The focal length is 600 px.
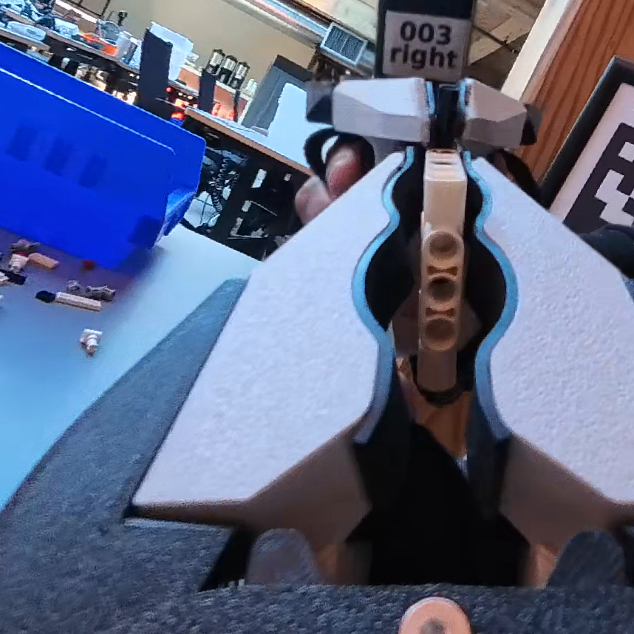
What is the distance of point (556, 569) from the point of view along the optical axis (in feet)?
0.194

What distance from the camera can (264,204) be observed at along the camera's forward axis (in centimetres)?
368.6

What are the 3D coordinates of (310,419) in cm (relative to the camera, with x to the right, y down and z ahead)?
(0.0, 1.2, 7.8)

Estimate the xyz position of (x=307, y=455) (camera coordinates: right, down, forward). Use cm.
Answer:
(0.0, 1.5, 7.3)

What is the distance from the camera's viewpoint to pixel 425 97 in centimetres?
13.8

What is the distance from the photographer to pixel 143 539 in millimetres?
70

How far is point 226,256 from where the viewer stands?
2.190 feet

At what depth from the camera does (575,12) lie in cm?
74.9

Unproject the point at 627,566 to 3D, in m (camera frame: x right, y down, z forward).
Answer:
(0.032, 0.025, 0.060)

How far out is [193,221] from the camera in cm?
408.5

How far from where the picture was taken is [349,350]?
8.5cm

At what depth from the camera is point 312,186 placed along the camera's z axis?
0.733 feet

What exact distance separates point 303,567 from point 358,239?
0.057m
